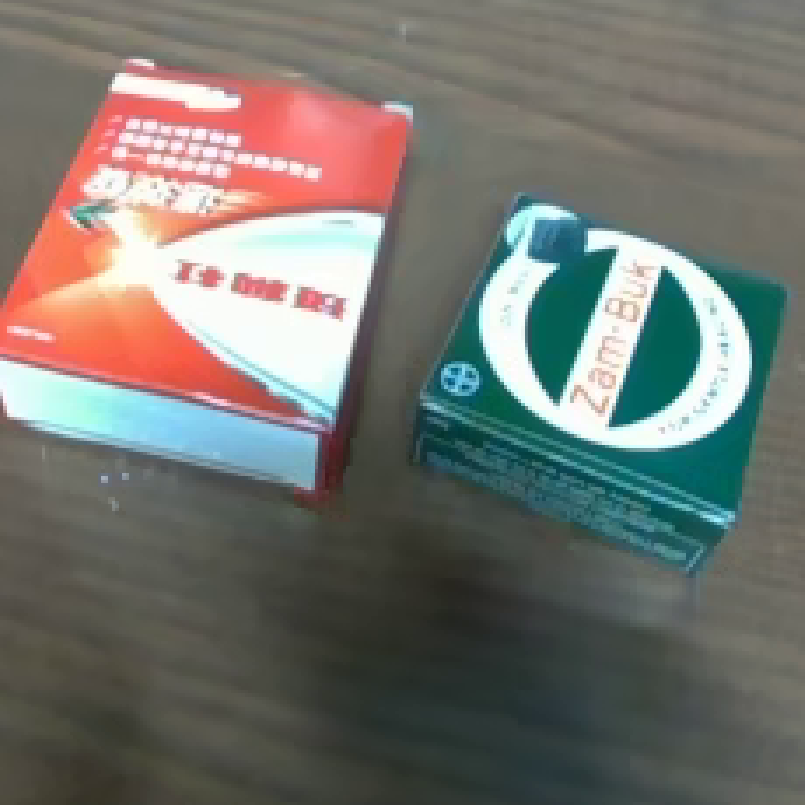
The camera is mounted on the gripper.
What's the grasp width for the red box at (173,341)?
A. 4.8 cm B. 6.9 cm
B. 6.9 cm
What's the grasp width for the dark green ointment box at (600,369)?
A. 3.7 cm B. 6.1 cm C. 2.3 cm
B. 6.1 cm
What's the distance to the red box at (173,341) from the camera position?
A. 34.1 cm B. 22.3 cm
B. 22.3 cm
The dark green ointment box at (600,369) is how far from the camera?
A. 37.2 cm B. 8.4 cm C. 13.8 cm D. 22.7 cm
D. 22.7 cm
